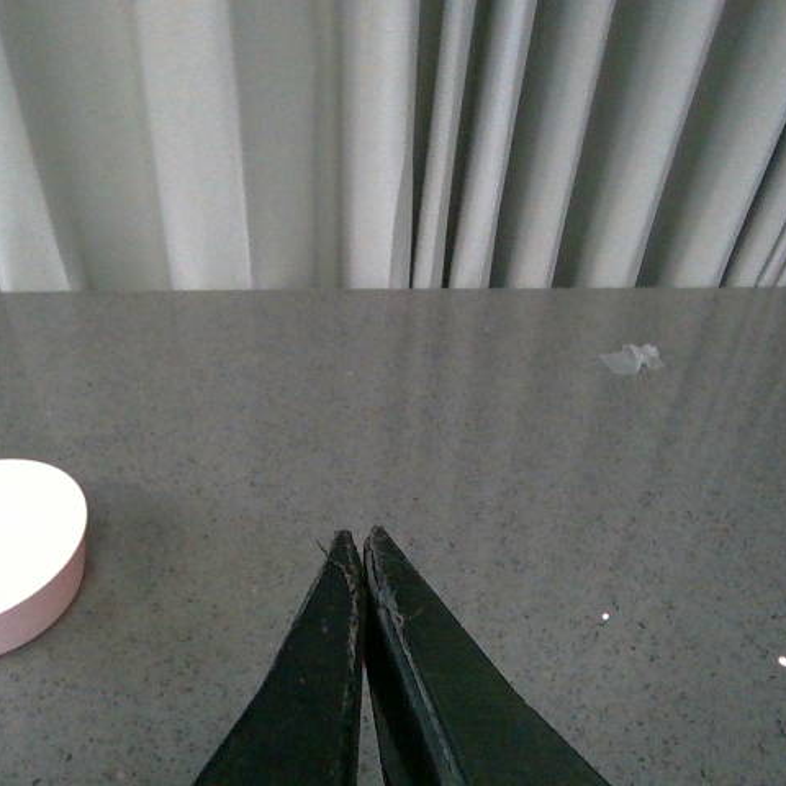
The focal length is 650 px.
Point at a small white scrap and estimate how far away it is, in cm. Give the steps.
Pixel: (626, 361)
Edge pixels: (601, 359), (660, 359)
Size in the image = 660 - 601 = 59 px
Real size: about 5.4 cm
Depth = focal length * real size / size in the image = 650 * 5.4 / 59 = 59.5 cm
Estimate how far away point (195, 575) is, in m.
0.379
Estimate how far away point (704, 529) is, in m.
0.411
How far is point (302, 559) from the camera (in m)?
0.390
